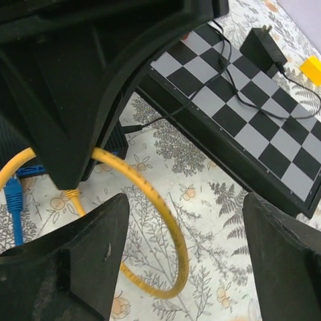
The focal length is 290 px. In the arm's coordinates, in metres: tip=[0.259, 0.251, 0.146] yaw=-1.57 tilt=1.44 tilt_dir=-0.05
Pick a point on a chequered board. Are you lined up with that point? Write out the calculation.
Chequered board: at (249, 127)
Where the gripper would land, going straight down: (131, 261)
Gap right in the picture ≈ 0.119 m
Gap up in the picture ≈ 0.158 m
Picture right, in the arm's axes = (cos(yaw), sin(yaw)) = (cos(-1.57), sin(-1.57)) = (0.001, -1.000)
Picture up, in the arm's axes = (-sin(yaw), cos(yaw)) = (1.000, 0.001)
Move = gap right * picture right + gap up * picture up = 0.119 * (0.001, -1.000) + 0.158 * (1.000, 0.001) = (0.158, -0.119) m
Target = tip + move = (0.259, 0.251) + (0.158, -0.119) = (0.417, 0.132) m
Length of the move = sqrt(0.158^2 + (-0.119)^2) = 0.198 m
Lined up (within 0.02 m)? 0.198 >= 0.02, so no
